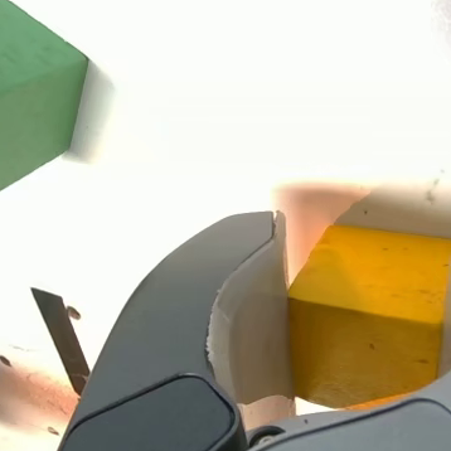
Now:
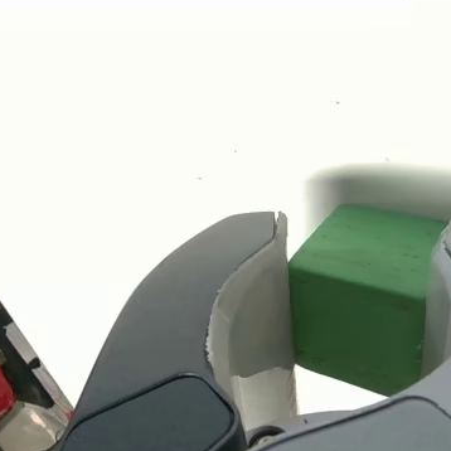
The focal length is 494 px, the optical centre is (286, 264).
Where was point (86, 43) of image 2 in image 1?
out of view
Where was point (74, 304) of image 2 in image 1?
out of view
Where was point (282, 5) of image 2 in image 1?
out of view
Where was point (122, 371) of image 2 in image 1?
on the gripper
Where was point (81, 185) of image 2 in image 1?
out of view
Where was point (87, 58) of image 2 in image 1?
out of view
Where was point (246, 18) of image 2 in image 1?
out of view
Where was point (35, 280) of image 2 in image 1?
out of view
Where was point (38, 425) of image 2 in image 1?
out of view
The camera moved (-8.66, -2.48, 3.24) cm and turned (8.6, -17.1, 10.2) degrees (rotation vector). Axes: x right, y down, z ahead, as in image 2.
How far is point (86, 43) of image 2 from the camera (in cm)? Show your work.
Match in image 1: out of view, so can't triangulate
Depth: about 18.0 cm
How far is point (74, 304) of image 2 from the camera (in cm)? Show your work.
Match in image 1: out of view, so can't triangulate
Depth: about 30.1 cm
